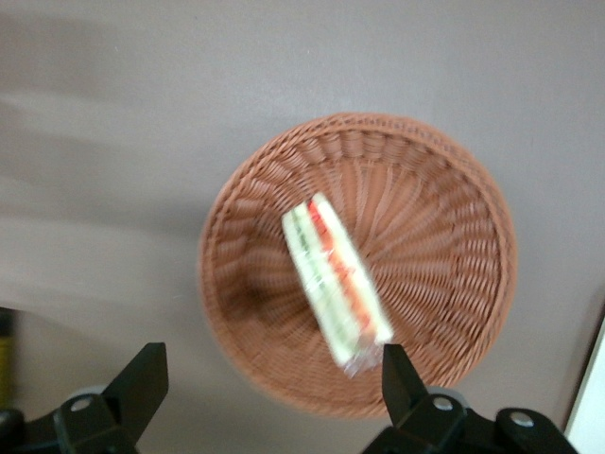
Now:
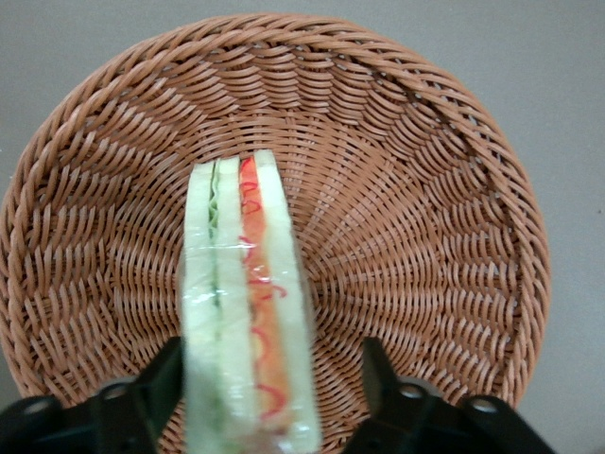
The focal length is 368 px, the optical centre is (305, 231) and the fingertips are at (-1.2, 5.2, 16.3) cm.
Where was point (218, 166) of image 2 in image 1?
[295, 212]
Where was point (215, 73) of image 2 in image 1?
[278, 164]
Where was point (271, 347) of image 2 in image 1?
[355, 298]
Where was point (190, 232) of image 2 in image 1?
[296, 254]
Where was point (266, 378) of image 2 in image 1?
[358, 312]
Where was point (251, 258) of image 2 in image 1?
[332, 258]
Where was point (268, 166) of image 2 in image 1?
[323, 202]
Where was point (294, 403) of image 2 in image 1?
[374, 319]
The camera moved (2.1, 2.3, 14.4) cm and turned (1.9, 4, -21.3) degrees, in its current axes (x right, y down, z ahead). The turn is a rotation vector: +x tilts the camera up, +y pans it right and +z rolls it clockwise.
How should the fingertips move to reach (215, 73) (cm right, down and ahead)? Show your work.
In image 1: (278, 164)
Lens distortion: small
With the camera's turn undone = (278, 164) rotated by (-1.9, -4, 21.3) degrees = (277, 166)
Disparity in y = 166 - 73 = 93 px
Pixels from centre = 166 - 231 = -65 px
Depth = (focal length * move down - pixels from centre * move ahead) / disparity = (368 * 2.3 - (-65) * 14.4) / 93 = (846.4 - (-936)) / 93 = 1782.4 / 93 = 19.2 cm
Right of the camera = (x - centre x) * depth / focal length = (215 - 305) * 19.2 / 368 = -4.7 cm
Down from the camera = (y - centre y) * depth / focal length = (73 - 231) * 19.2 / 368 = -8.2 cm
From the fingertips = (right, down, depth) - fingertips = (-4.7, -8.2, 19.2) - (-1.2, 5.2, 16.3) = (-3.5, -13.4, 2.9) cm
Would closing now pinch that exact spot? no
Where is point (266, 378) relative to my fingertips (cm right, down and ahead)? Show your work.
In image 1: (358, 312)
Lens distortion: small
With the camera's turn undone = (358, 312) rotated by (-1.9, -4, 21.3) degrees = (298, 333)
Disparity in y = 333 - 378 = -45 px
Pixels from centre = 333 - 231 = 102 px
Depth = (focal length * move down - pixels from centre * move ahead) / disparity = (368 * 2.3 - 102 * 14.4) / (-45) = (846.4 - 1468.8) / (-45) = -622.4 / (-45) = 13.8 cm
Right of the camera = (x - centre x) * depth / focal length = (266 - 305) * 13.8 / 368 = -1.5 cm
Down from the camera = (y - centre y) * depth / focal length = (378 - 231) * 13.8 / 368 = 5.5 cm
From the fingertips = (right, down, depth) - fingertips = (-1.5, 5.5, 13.8) - (-1.2, 5.2, 16.3) = (-0.3, 0.3, -2.5) cm
Would closing now pinch that exact spot? yes
